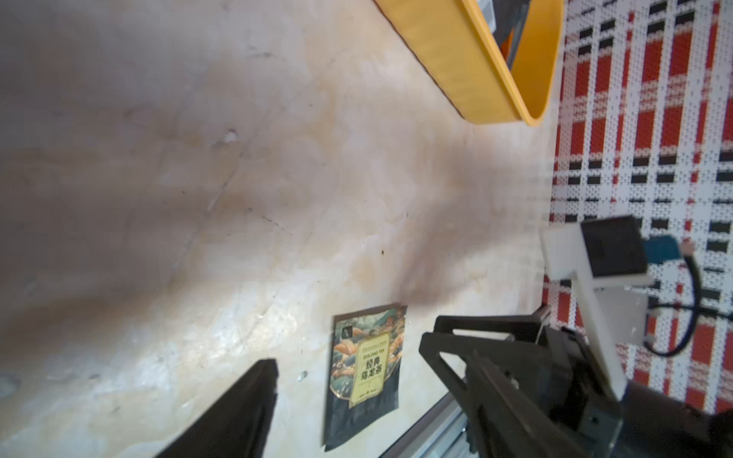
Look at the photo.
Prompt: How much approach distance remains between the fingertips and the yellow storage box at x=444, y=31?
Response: Around 148 mm

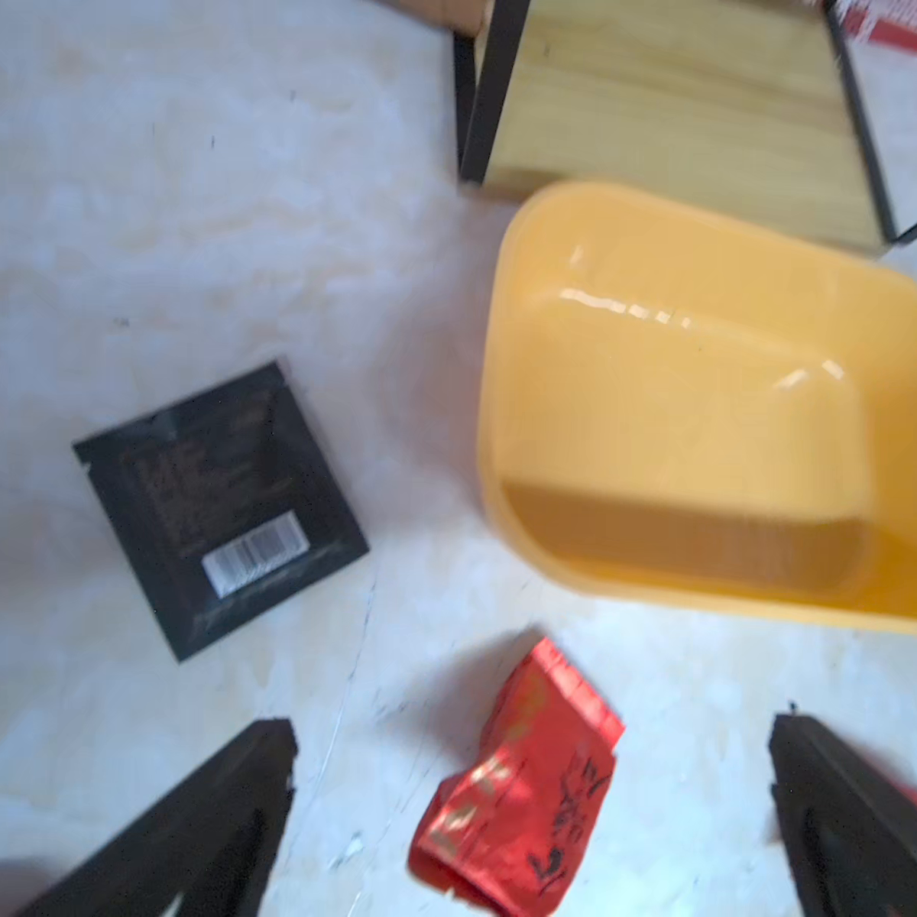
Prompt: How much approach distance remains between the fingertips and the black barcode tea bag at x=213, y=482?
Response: Around 118 mm

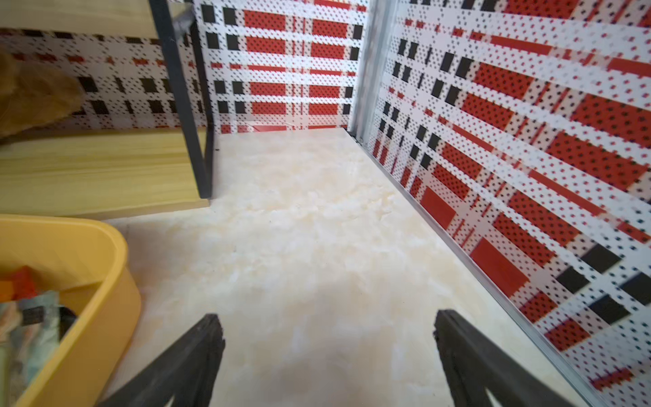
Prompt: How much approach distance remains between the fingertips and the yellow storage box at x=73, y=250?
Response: Around 87 mm

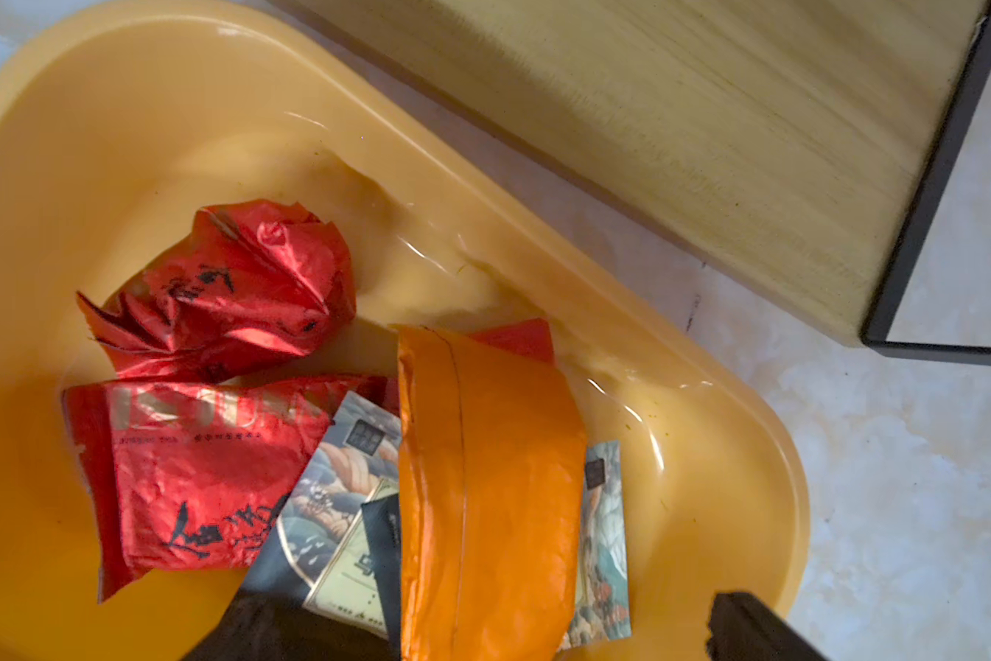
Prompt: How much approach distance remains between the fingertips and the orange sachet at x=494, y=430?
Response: Around 59 mm

